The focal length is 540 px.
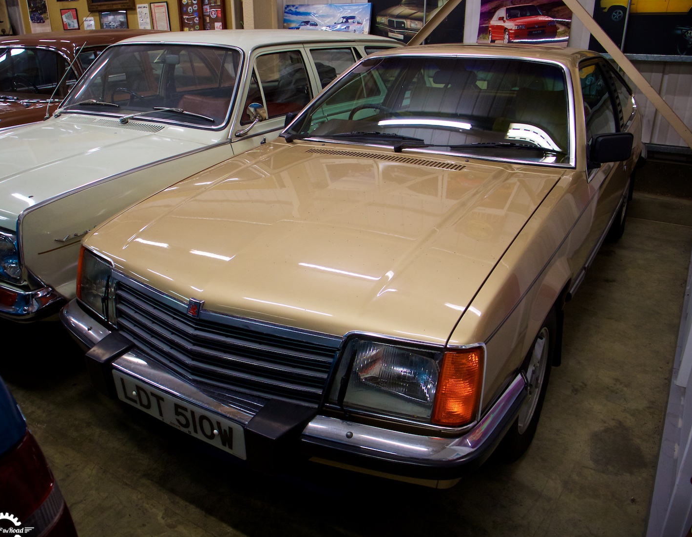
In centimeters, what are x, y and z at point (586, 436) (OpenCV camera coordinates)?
(101, 71, 227)

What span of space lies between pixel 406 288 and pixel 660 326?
227cm

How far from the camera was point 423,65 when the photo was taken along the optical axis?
2751 mm

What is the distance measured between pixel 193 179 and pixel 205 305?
0.99m

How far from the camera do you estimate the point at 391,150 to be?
2.52 meters

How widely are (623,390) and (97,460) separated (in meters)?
2.35

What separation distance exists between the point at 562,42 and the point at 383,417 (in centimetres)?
519

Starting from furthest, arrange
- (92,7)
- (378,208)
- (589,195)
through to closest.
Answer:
(92,7) > (589,195) > (378,208)

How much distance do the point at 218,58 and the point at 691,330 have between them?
2957mm

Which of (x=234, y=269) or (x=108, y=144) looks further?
(x=108, y=144)

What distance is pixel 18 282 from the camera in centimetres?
239

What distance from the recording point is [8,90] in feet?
15.3

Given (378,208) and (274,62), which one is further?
(274,62)

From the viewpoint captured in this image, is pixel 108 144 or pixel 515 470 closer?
pixel 515 470

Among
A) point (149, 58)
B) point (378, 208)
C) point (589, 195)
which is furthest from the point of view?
point (149, 58)

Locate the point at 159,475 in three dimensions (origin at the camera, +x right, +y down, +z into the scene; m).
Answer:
(-0.72, 0.80, 2.09)

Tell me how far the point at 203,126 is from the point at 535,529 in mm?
2614

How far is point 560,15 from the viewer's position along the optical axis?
528 centimetres

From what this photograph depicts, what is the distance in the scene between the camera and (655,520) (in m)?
1.76

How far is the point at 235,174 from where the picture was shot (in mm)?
2386

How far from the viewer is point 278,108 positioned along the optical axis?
3541 mm

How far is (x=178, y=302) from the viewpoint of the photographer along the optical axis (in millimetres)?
1650

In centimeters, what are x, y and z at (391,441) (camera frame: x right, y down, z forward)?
(12, 46, 144)
